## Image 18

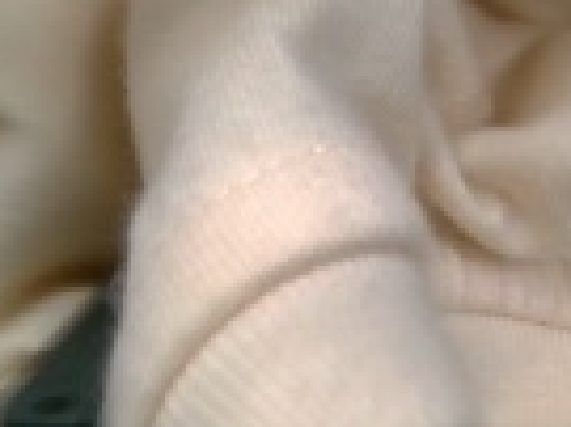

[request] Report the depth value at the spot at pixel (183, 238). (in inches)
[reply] 2.9 inches.
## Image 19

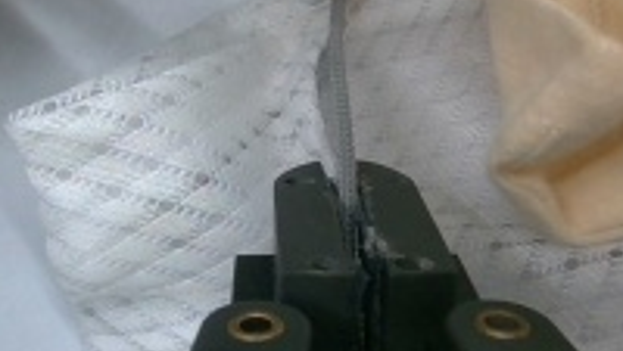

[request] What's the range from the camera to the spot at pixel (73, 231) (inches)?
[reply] 4.7 inches.
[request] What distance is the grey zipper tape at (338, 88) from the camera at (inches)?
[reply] 4.3 inches.
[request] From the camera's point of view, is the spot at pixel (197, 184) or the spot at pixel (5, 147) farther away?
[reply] The spot at pixel (5, 147).
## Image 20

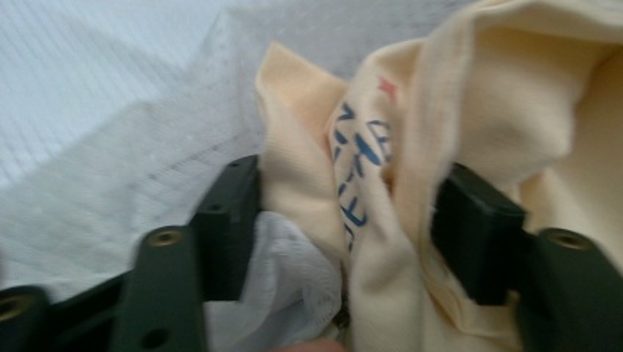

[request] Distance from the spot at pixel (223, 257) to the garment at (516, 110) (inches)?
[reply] 3.6 inches.
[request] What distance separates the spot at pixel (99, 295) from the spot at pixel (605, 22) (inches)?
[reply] 5.6 inches.
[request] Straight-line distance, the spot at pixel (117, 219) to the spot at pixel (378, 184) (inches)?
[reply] 4.4 inches.
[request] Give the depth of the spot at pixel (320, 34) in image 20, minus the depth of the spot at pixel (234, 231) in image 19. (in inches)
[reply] 3.8 inches.
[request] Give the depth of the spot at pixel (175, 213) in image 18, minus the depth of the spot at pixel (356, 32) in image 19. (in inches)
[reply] -2.2 inches.
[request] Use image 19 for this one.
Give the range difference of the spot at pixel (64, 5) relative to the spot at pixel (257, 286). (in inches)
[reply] 2.9 inches.
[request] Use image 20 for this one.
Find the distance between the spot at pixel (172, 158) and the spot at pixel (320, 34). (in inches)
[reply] 4.8 inches.
